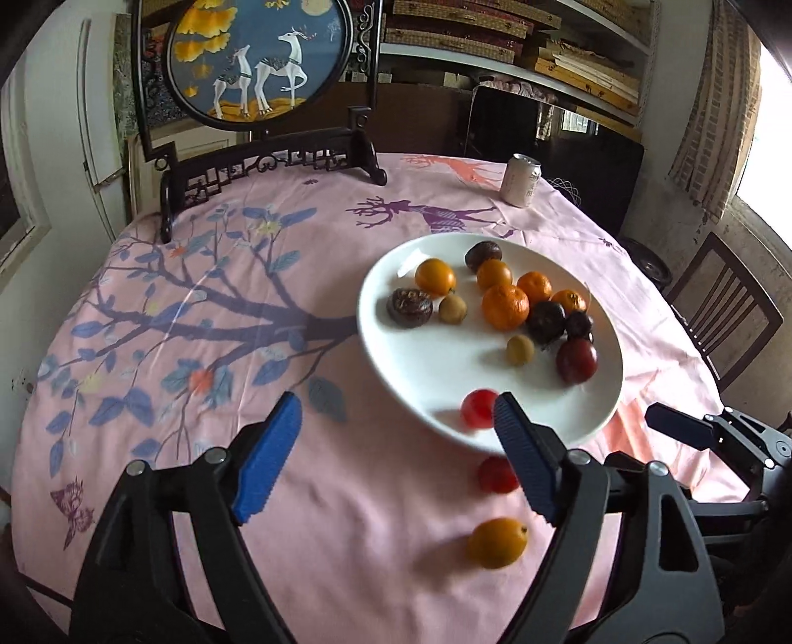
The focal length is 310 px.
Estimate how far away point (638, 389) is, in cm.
24.0
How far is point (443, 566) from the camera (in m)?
0.140
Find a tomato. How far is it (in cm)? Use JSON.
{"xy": [476, 405], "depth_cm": 18.9}
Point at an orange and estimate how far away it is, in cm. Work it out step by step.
Position in the image: (504, 305)
Edge pixels: (505, 285), (505, 330)
Size in the image = 330 - 285 = 45 px
Physical size ≈ 4.1 cm
Distance from the camera = focal length * physical size / size in the image = 310 * 4.1 / 45 = 28.2 cm
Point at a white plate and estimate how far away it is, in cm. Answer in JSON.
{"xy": [430, 365], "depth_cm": 24.2}
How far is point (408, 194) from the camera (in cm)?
47.8
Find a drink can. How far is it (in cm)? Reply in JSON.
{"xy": [523, 171], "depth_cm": 45.5}
